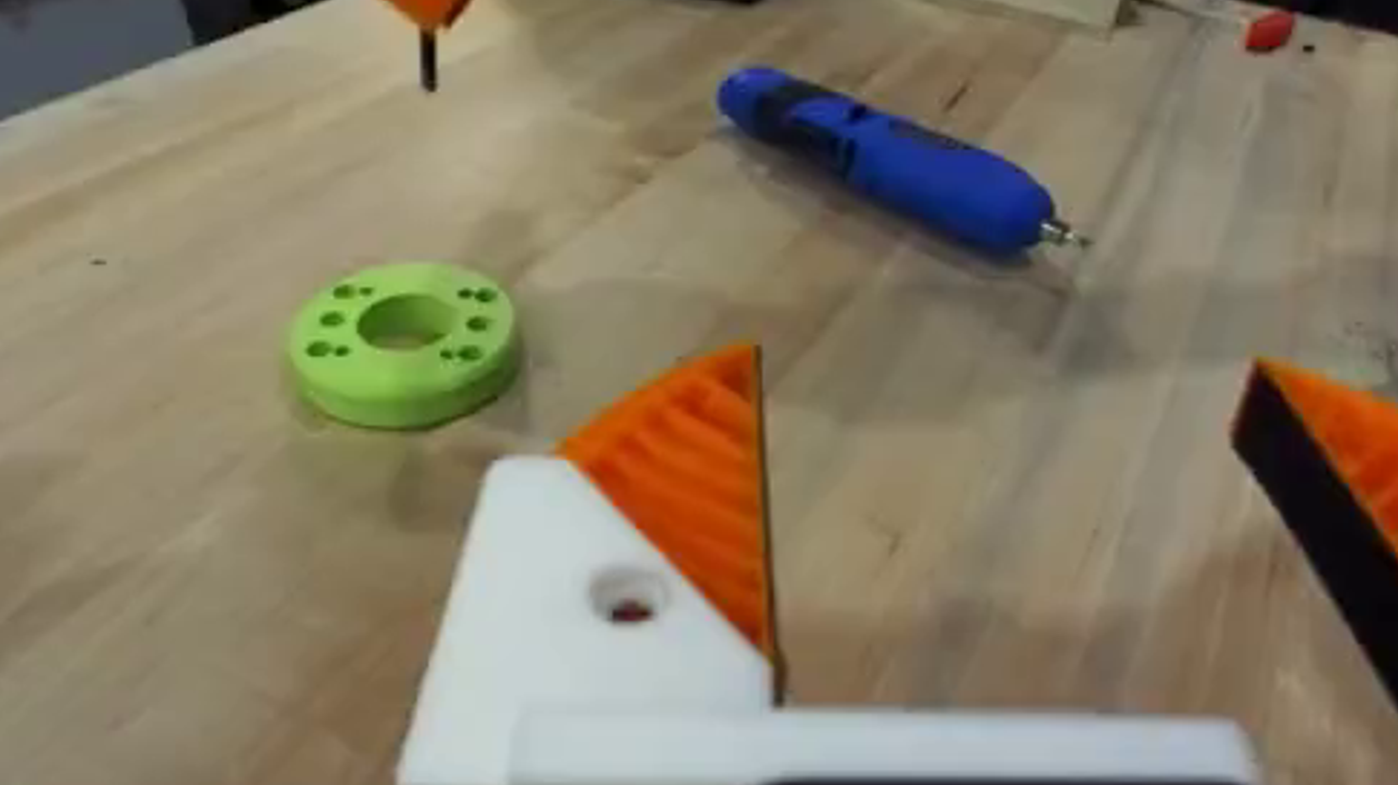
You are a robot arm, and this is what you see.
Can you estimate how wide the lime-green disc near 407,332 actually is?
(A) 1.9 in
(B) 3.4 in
B
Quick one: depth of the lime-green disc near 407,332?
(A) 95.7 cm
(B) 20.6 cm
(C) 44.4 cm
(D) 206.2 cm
C
